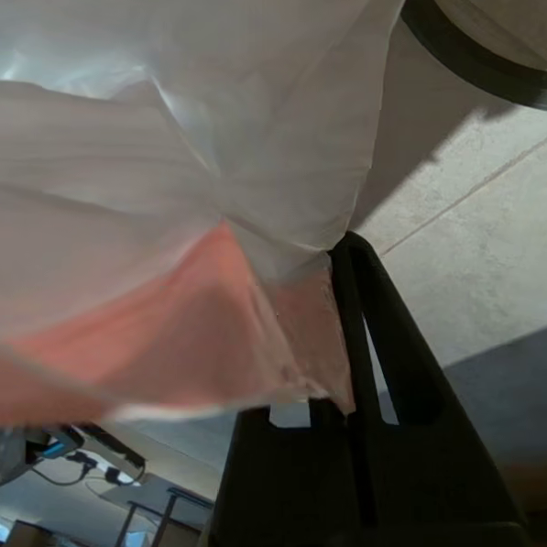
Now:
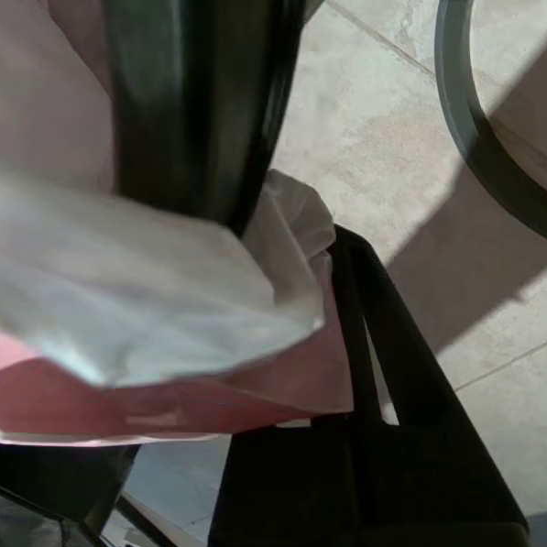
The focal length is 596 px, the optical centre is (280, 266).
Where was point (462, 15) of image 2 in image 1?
out of view
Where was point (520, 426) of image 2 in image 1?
[447, 277]
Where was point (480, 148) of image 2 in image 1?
out of view
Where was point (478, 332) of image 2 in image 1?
[409, 188]
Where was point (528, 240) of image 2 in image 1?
[453, 90]
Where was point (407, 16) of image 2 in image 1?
out of view
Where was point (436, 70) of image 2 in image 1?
out of view
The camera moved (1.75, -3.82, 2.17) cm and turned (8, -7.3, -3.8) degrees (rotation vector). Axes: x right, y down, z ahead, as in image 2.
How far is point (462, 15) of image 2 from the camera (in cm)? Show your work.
Match in image 1: out of view, so can't triangulate
Depth ≈ 31.0 cm
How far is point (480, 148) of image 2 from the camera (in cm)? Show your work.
Match in image 1: out of view, so can't triangulate
Depth ≈ 34.7 cm
